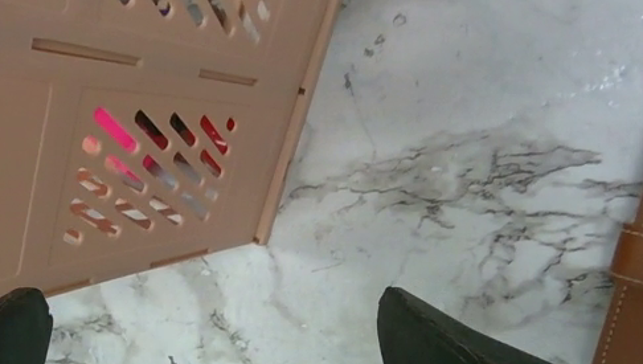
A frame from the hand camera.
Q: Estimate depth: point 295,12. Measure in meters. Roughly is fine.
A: That's 0.26 m.
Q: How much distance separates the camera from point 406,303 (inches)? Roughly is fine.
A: Looks like 5 in.
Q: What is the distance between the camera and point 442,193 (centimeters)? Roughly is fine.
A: It's about 27 cm away.
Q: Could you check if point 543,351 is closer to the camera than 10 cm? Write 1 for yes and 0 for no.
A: 0
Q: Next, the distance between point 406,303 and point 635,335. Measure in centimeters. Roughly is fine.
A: Roughly 14 cm in a straight line.
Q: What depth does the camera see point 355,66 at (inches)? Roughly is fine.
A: 11 in or so.
